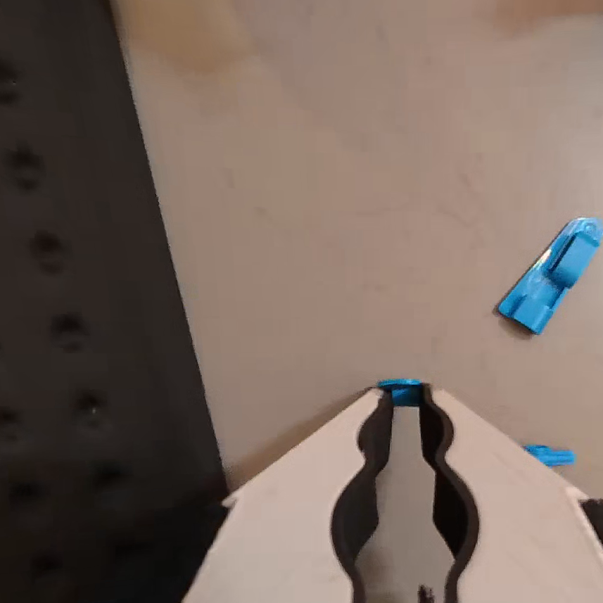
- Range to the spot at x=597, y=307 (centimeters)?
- 16.5 cm or so.
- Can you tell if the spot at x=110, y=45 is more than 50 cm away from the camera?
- No.
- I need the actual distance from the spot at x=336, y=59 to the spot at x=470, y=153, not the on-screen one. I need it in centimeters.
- Approximately 4.6 cm.
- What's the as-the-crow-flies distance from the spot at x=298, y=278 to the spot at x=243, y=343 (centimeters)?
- The distance is about 2.6 cm.
